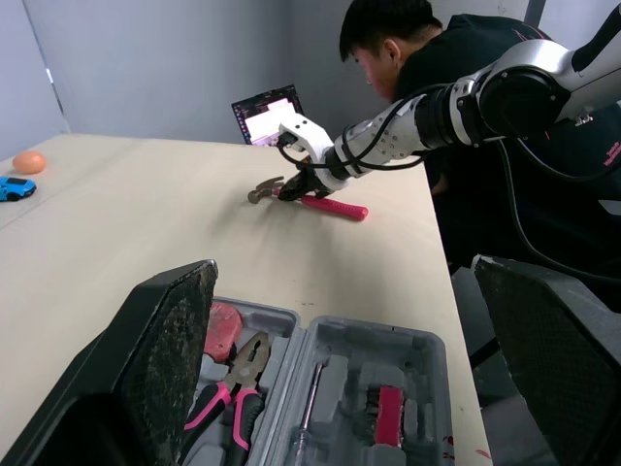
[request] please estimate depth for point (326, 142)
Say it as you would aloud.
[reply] forty-eight centimetres
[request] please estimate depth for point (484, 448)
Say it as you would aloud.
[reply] twenty-seven centimetres
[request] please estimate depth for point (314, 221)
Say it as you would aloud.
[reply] fifty-two centimetres
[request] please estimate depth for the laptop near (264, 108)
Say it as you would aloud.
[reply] one hundred four centimetres
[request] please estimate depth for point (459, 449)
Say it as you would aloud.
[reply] twenty-seven centimetres
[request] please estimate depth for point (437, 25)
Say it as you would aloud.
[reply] eighty-five centimetres
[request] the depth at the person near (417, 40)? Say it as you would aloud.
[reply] eighty-five centimetres
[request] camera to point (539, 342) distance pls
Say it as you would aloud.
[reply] eight centimetres
